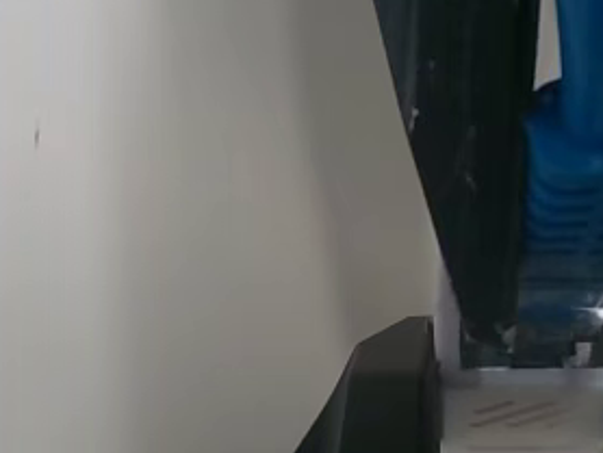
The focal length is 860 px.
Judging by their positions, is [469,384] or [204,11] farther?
[204,11]

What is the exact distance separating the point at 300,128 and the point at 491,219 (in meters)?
0.07

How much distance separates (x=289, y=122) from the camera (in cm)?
13.1

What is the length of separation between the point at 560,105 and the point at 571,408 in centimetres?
3.8

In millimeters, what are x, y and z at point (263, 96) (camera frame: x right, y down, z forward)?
(-5, -20, 133)

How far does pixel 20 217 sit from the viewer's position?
131 millimetres

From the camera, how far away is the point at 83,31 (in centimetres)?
14.1

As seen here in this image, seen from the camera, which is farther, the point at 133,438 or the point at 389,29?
the point at 133,438

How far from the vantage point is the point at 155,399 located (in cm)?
11.8

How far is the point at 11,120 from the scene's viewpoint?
137 millimetres

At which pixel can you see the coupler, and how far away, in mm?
(523,421), 86 mm

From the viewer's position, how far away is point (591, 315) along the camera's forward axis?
0.235 ft

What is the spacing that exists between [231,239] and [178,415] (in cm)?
2.5

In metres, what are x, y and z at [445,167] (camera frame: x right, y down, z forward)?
(0.011, -0.004, 0.063)

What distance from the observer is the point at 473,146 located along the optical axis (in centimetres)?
6.1

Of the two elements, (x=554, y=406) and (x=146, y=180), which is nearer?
(x=554, y=406)

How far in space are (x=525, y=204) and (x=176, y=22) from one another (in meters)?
0.09

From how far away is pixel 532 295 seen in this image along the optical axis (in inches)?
2.75
